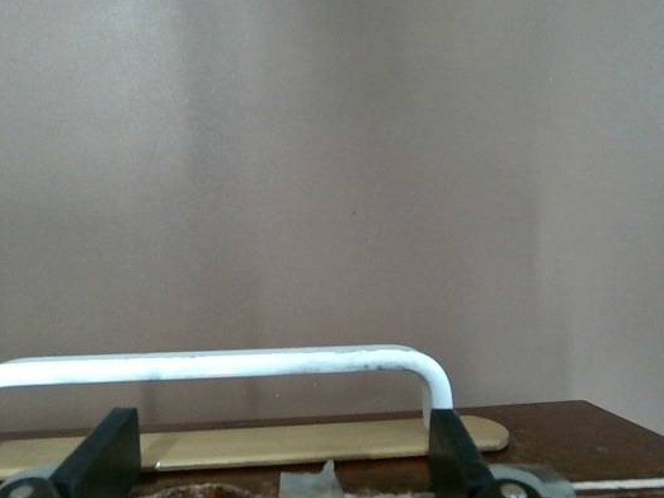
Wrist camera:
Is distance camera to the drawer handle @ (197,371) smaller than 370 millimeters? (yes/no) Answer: Yes
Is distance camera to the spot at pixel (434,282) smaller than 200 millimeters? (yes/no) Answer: No
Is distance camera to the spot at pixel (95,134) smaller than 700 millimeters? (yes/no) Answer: Yes
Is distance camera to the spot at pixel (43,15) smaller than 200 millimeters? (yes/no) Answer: No
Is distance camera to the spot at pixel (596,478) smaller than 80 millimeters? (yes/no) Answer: No
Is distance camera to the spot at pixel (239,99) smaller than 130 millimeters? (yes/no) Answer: No
